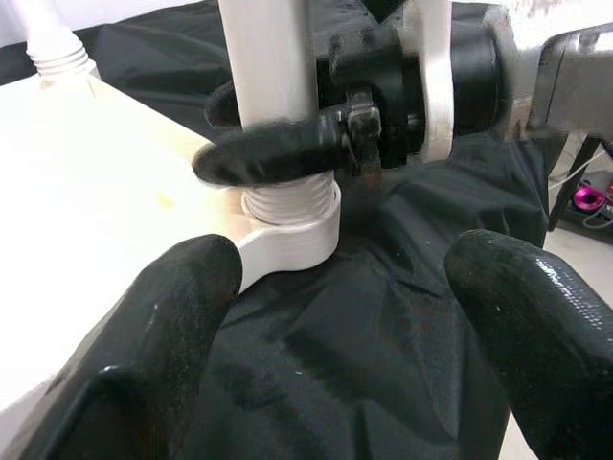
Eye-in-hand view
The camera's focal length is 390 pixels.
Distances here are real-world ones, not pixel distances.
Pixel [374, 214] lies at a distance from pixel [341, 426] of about 13 cm.
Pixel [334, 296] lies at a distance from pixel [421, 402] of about 6 cm.
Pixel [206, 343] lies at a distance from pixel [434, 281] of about 15 cm.
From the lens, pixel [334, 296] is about 20 cm away.
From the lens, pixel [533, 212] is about 24 cm away.
